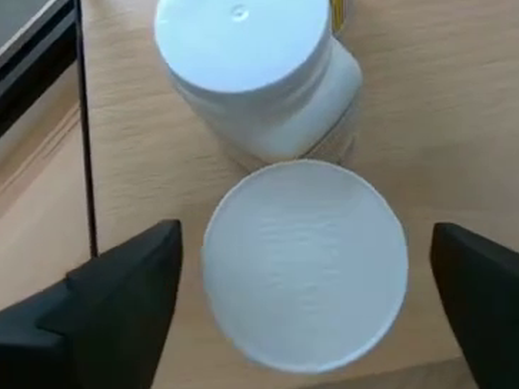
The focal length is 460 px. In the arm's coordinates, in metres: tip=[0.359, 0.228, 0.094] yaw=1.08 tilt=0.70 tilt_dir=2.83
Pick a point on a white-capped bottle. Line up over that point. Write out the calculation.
White-capped bottle: pixel (303, 262)
Spot straight below the gripper: (317, 244)
Gap right in the image ≈ -0.002 m
Gap up in the image ≈ -0.005 m
Image right, in the arm's axes = (cos(yaw), sin(yaw)) = (cos(1.08), sin(1.08)) = (0.471, 0.882)
Image up, in the arm's axes = (-sin(yaw), cos(yaw)) = (-0.882, 0.471)
Move = gap right × image right + gap up × image up = -0.002 × (0.471, 0.882) + (-0.005) × (-0.882, 0.471) = (0.003, -0.004) m
Goal = tip + move = (0.359, 0.228) + (0.003, -0.004) = (0.362, 0.224) m
Distance to move = √(0.003² + (-0.004)²) = 0.005 m
Already lined up (within 0.02 m)? 0.005 < 0.02, so yes
